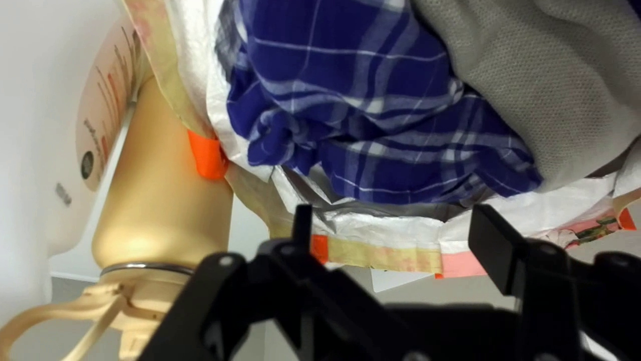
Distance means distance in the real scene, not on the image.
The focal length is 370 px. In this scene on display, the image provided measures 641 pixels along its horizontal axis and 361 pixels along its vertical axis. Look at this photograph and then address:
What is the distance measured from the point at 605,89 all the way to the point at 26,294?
337 millimetres

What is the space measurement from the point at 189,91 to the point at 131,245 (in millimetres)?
104

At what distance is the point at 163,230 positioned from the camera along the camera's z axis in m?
0.232

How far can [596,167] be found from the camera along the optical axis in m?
0.259

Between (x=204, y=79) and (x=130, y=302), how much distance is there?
14.2 centimetres

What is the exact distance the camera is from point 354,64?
6.98 inches

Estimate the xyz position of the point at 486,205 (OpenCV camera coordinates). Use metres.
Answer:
(0.070, 0.010, 0.157)

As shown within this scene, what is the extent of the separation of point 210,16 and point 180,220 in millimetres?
126

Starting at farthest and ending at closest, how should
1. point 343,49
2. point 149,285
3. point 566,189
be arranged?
point 566,189 > point 149,285 > point 343,49

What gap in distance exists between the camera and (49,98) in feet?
0.650

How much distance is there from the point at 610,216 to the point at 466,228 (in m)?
0.118

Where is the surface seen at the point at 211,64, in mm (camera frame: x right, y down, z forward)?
(-67, -70, 220)

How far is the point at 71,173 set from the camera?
206 millimetres

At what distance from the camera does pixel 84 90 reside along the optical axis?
217 millimetres

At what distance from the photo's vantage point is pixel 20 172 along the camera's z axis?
179 millimetres

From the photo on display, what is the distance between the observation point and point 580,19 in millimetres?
189

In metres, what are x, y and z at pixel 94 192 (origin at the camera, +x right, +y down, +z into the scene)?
(-0.153, 0.007, 0.246)

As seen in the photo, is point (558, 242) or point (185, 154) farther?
point (558, 242)

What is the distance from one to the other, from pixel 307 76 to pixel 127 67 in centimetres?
17.0

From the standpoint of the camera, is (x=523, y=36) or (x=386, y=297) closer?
(x=523, y=36)

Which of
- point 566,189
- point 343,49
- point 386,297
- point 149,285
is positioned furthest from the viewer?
point 386,297

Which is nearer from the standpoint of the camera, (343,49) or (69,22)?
(343,49)

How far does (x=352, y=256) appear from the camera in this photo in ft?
1.217
